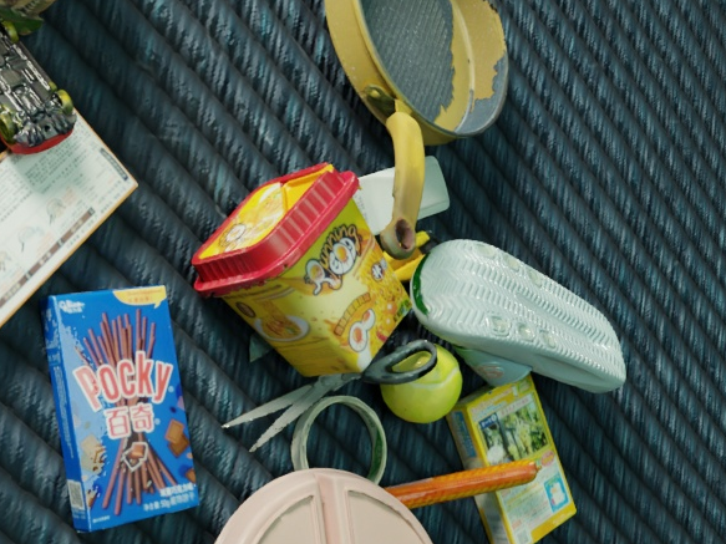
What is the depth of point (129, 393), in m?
0.758
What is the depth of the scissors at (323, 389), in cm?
85.9
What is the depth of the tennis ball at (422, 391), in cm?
91.1
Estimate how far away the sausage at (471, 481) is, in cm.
93.0
